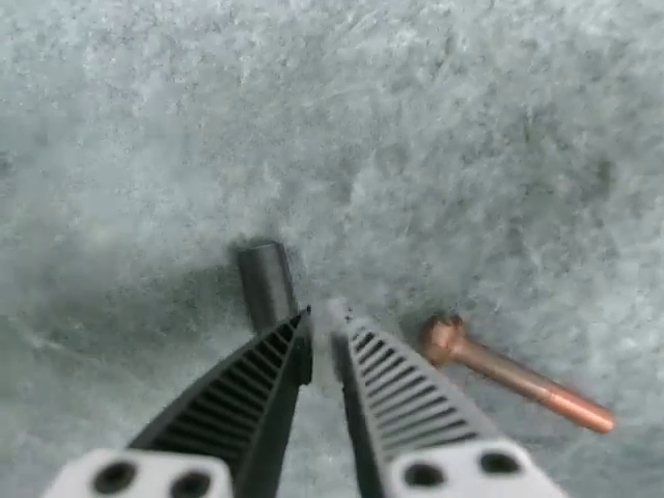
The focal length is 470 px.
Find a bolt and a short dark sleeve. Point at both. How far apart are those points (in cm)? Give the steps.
Bolt: pixel (514, 374), depth ~ 17.0 cm
Short dark sleeve: pixel (265, 281), depth ~ 16.9 cm
Offset in the image plane ~ 9.6 cm
Depth offset = 17.0 - 16.9 = 0.1 cm
Distance = sqrt(offset in the image plane**2 + depth offset**2) = sqrt(9.6**2 + 0.1**2) = 9.6 cm
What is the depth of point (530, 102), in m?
0.18
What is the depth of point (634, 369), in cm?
17.4
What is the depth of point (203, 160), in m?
0.19
